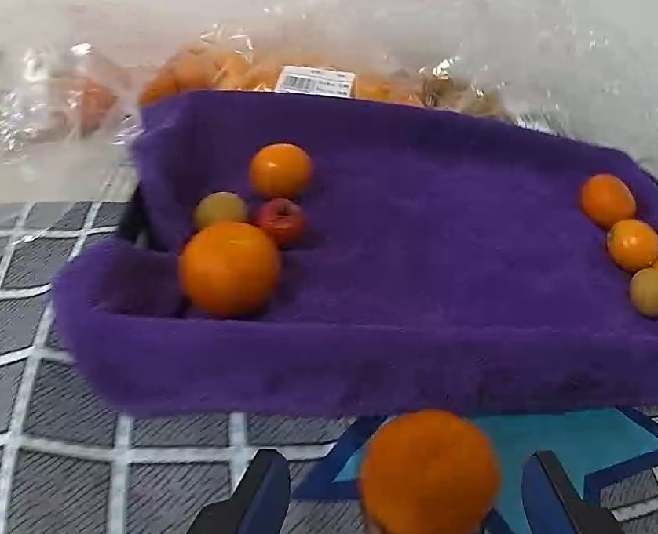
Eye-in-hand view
Estimate the distance that separates the orange near (428, 475) and the purple towel-lined tray near (462, 357).
A. 4.7 centimeters
B. 7.7 centimeters
C. 2.8 centimeters
A
Estimate the distance that separates the point at (139, 7) and the point at (352, 340).
A. 13.3 centimeters
B. 23.4 centimeters
C. 41.1 centimeters
C
Estimate the distance that separates the point at (366, 74) and the point at (74, 506).
A. 34.0 centimeters
B. 67.5 centimeters
A
Estimate the distance that separates the point at (401, 123) and the point at (619, 341).
A. 13.6 centimeters
B. 20.4 centimeters
C. 30.6 centimeters
D. 45.8 centimeters
B
Along the camera's depth axis, how much farther is the purple towel-lined tray near (462, 357) than the orange near (428, 475)?
A. 1.8 centimeters
B. 3.4 centimeters
C. 6.3 centimeters
B
What's the camera depth reading for the point at (366, 74)?
A. 35.7 centimeters
B. 25.1 centimeters
A
Is the point at (401, 123) less than 70 centimeters away from where the picture was taken?
A. No
B. Yes
B
What distance is the point at (139, 7) from the camera at?
A. 38.7 centimeters
B. 85.1 centimeters
A
